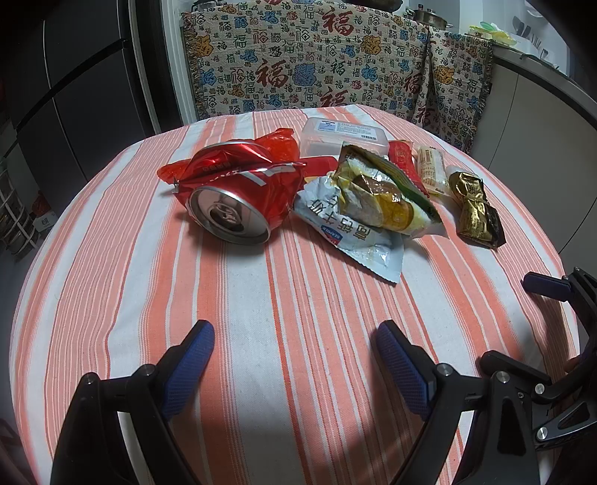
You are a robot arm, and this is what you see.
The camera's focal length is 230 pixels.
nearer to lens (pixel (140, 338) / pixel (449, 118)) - Pixel (140, 338).
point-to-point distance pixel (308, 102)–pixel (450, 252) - 0.913 metres.
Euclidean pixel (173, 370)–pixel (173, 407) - 0.015 metres.
